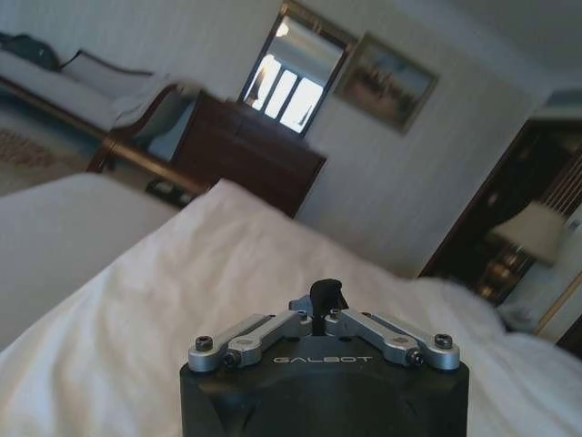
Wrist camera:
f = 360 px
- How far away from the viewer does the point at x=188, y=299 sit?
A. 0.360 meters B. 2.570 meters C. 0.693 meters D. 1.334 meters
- C.
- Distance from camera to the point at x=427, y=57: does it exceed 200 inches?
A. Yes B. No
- B.
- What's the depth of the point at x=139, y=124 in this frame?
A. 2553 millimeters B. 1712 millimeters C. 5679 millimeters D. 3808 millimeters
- A.
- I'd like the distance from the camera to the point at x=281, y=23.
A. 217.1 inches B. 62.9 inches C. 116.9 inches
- C.
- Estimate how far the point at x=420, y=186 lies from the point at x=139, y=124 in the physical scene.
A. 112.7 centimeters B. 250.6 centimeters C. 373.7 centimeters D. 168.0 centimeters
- B.
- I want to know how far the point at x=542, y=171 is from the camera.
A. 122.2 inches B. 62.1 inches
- A.
